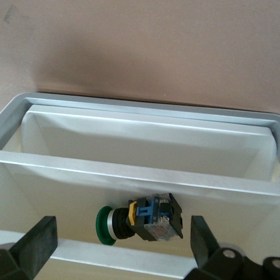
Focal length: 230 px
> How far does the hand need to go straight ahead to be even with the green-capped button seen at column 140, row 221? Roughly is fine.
3 centimeters
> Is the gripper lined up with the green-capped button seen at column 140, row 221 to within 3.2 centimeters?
yes
